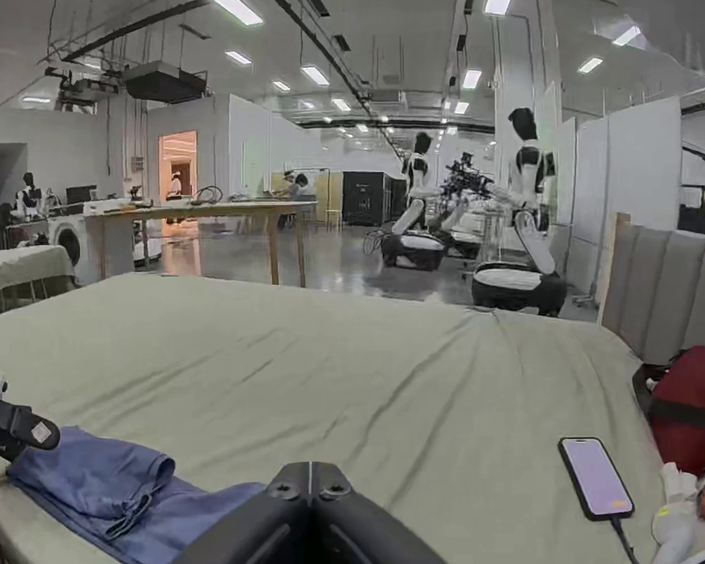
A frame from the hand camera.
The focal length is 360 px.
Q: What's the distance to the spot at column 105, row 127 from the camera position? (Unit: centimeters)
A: Approximately 644.0 cm
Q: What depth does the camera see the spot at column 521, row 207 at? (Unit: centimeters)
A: Approximately 228.7 cm
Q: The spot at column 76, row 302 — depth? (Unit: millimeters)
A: Approximately 1031 mm
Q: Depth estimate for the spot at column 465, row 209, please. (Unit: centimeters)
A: Approximately 483.0 cm
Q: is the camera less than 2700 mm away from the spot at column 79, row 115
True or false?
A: False
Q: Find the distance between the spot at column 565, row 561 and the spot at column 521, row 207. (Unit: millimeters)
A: Approximately 2375 mm
